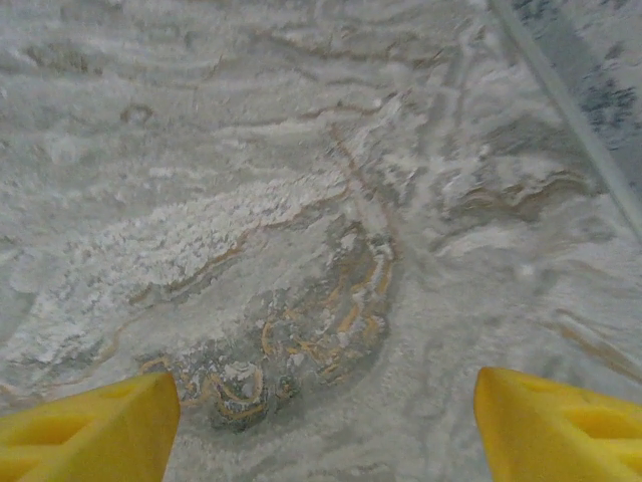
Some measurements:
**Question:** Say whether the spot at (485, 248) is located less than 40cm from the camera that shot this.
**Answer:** Yes

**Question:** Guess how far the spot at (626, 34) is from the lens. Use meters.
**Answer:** 0.267m

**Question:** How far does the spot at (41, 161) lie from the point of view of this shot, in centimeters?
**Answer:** 17.4cm

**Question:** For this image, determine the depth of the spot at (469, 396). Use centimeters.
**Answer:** 16.0cm

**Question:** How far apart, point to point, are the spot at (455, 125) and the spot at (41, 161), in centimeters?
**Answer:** 20.7cm

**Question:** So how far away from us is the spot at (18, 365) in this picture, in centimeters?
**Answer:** 14.1cm

